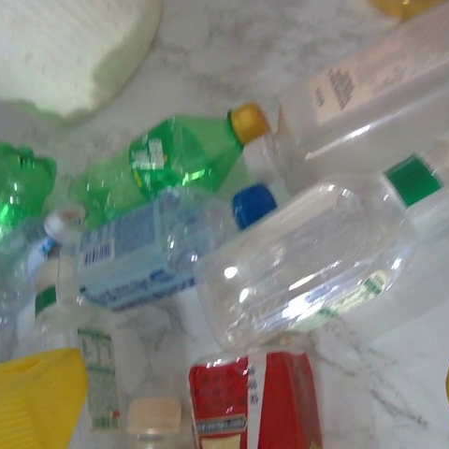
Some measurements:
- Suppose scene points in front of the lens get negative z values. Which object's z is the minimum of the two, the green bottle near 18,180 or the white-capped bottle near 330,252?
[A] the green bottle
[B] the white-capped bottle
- A
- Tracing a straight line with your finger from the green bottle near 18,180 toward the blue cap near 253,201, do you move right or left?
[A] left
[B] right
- B
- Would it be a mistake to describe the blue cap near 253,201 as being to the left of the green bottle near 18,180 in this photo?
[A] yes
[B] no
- A
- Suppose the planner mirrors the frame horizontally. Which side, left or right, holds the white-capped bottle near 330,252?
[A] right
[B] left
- B
